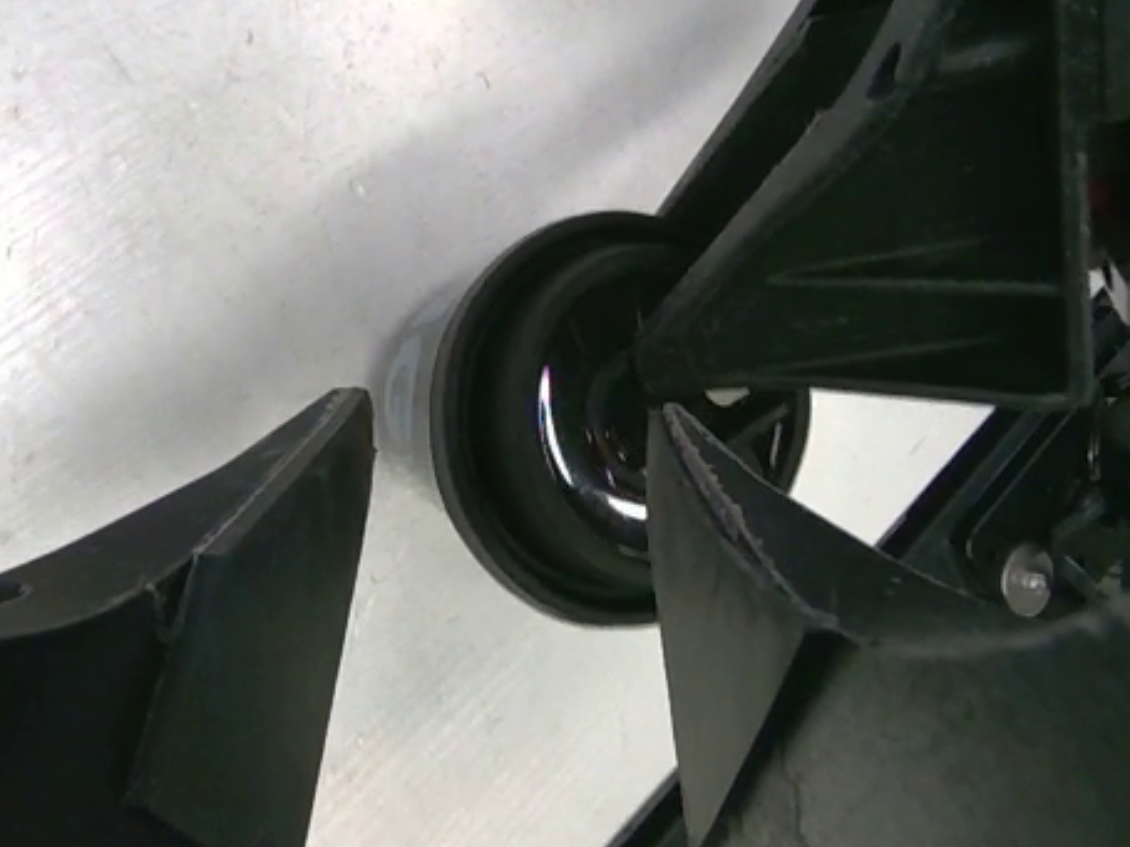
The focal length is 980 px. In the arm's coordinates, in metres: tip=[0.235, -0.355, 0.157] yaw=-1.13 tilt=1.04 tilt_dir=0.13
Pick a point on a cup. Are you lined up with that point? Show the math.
Cup: pixel (557, 445)
Spot straight below the gripper: (298, 401)
Offset right in the image ≈ 0.026 m
Offset up in the image ≈ -0.007 m
Image right, in the arm's axes = (cos(yaw), sin(yaw)) = (cos(-1.13), sin(-1.13)) = (0.427, -0.904)
Image up, in the arm's axes = (-sin(yaw), cos(yaw)) = (0.904, 0.427)
Move = offset right × image right + offset up × image up = 0.026 × (0.427, -0.904) + (-0.007) × (0.904, 0.427) = (0.005, -0.026) m
New position = tip + move = (0.235, -0.355) + (0.005, -0.026) = (0.240, -0.381) m
Length of the move = √(0.005² + (-0.026)²) = 0.026 m
Lined up (within 0.02 m)? 0.026 ≥ 0.02, so no
